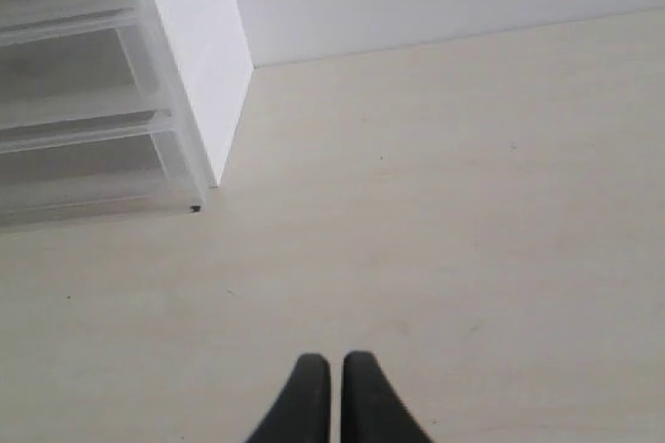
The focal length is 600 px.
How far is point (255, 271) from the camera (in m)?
0.416
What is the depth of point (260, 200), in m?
0.484
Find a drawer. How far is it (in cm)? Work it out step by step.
Position in the image: (88, 69)
Edges: (45, 28), (57, 121)
Size in the image = sqrt((57 - 45)^2 + (121 - 28)^2) = 94 px
Actual size: about 6.8 cm
Distance = focal length * actual size / size in the image = 600 * 6.8 / 94 = 43.4 cm
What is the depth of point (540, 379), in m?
0.314
